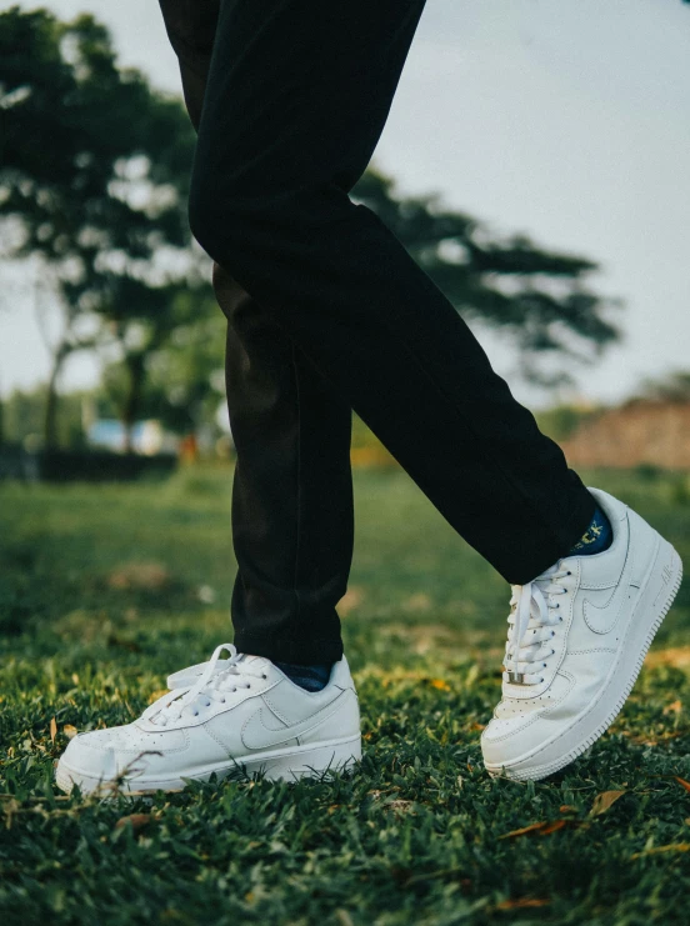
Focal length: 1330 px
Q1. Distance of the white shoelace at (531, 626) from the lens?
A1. about 1.25m

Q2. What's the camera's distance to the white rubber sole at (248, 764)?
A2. about 1.27m

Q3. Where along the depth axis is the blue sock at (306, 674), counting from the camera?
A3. about 1.29m

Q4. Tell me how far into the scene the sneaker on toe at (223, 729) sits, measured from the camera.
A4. about 1.25m

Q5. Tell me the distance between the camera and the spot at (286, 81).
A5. about 1.14m

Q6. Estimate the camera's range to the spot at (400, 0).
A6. about 1.17m

